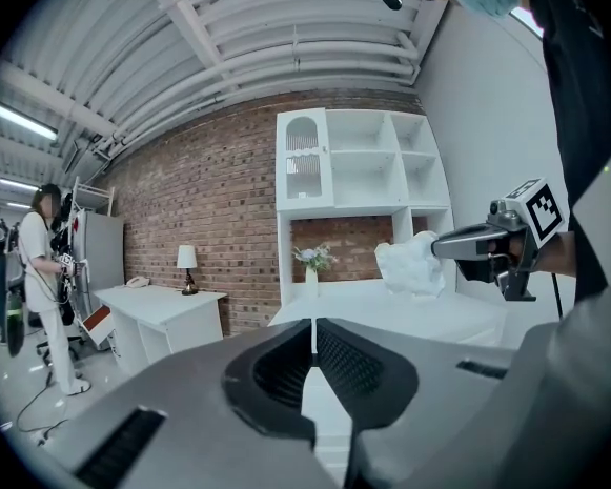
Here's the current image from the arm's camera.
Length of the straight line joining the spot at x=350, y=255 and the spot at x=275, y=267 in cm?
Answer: ~54.7 cm.
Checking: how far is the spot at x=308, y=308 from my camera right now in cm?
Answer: ~78.2 cm.
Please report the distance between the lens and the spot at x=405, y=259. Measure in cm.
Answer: ~21.5 cm.
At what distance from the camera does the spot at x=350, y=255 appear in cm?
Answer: ~108.1 cm.
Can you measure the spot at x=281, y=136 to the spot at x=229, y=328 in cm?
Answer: ~146.1 cm.
